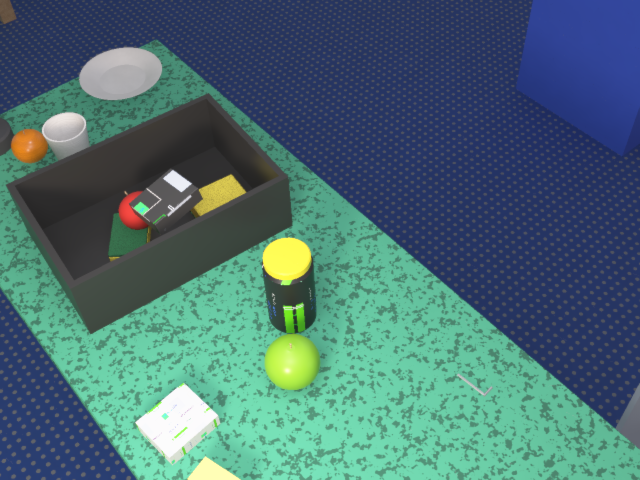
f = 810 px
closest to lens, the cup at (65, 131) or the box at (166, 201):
the box
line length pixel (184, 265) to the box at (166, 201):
0.3 feet
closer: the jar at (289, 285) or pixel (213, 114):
the jar at (289, 285)
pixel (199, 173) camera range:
4.9 feet
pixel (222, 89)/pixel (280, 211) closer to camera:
pixel (280, 211)
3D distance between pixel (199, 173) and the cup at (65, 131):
0.9 feet
